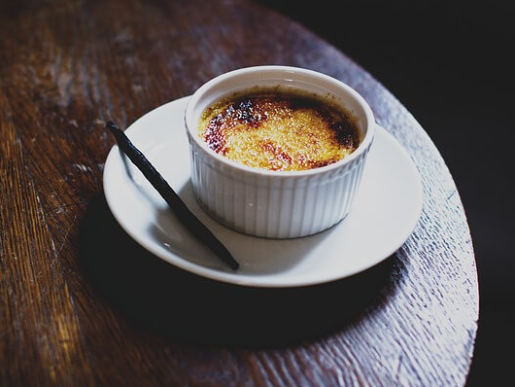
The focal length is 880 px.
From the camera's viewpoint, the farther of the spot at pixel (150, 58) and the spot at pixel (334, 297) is the spot at pixel (150, 58).
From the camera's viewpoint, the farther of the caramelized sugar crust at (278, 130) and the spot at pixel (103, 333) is the caramelized sugar crust at (278, 130).
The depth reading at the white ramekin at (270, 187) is 39.9 cm.
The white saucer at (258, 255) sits 41.0 cm from the camera.
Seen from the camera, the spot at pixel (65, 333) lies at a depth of 38.8 cm.
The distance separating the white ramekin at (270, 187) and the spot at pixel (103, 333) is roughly 9.9 cm.
